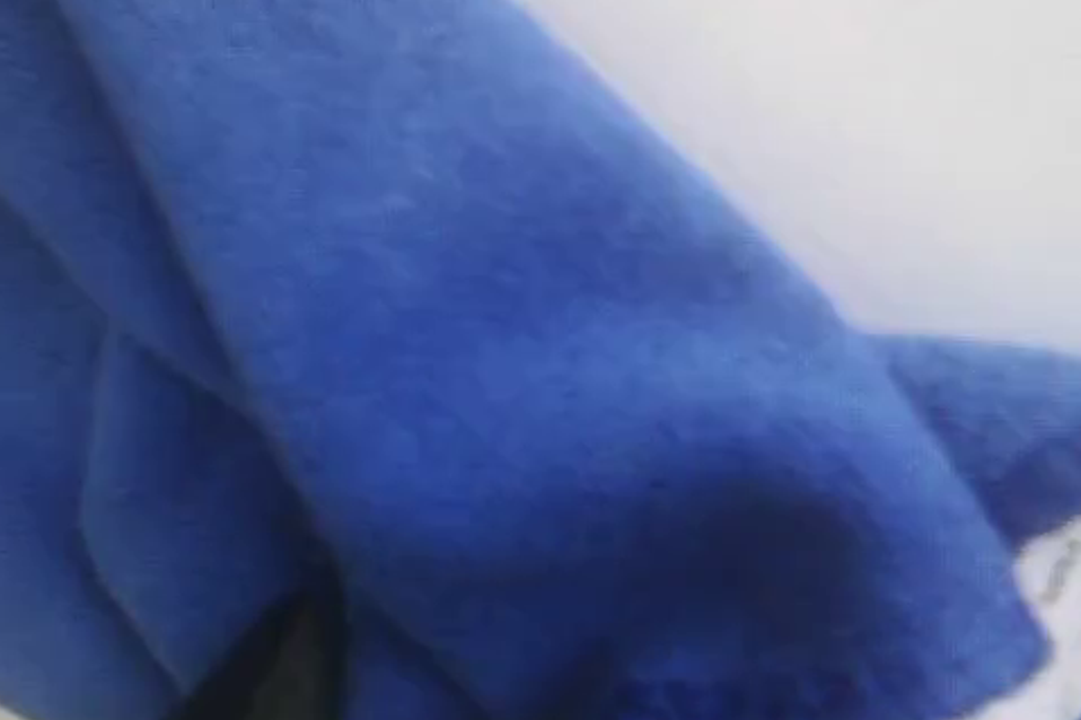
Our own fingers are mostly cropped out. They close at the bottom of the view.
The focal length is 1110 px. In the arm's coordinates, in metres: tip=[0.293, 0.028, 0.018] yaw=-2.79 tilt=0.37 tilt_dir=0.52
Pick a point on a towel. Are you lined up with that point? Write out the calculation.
Towel: pixel (493, 353)
Spot straight below the gripper: (462, 688)
Gap right in the image: about 0.002 m
Gap up in the image: about 0.040 m
Image right, in the arm's axes = (cos(yaw), sin(yaw)) = (cos(-2.79), sin(-2.79)) = (-0.939, -0.344)
Image up, in the arm's axes = (-sin(yaw), cos(yaw)) = (0.344, -0.939)
Move = gap right * image right + gap up * image up = 0.002 * (-0.939, -0.344) + 0.040 * (0.344, -0.939) = (0.012, -0.038) m
Goal = tip + move = (0.293, 0.028) + (0.012, -0.038) = (0.305, -0.010) m
Distance to move = sqrt(0.012^2 + (-0.038)^2) = 0.040 m
Lined up (within 0.02 m)? 0.040 >= 0.02, so no
